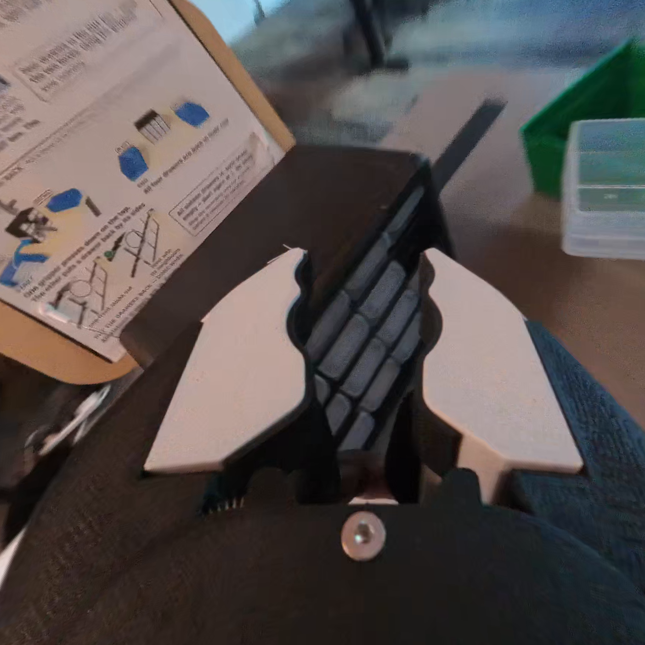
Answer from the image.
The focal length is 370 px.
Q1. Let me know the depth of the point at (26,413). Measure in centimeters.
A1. 190.4 cm.

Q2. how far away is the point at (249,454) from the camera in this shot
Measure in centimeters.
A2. About 6.9 cm.

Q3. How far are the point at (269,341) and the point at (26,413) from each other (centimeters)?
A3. My estimate is 226.0 cm.

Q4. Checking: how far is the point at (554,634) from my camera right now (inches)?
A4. The camera is 1.7 in from the point at (554,634).

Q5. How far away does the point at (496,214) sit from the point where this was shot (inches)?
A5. It's roughly 18.9 in from the lens.

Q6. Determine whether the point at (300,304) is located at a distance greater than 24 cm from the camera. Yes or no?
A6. No.

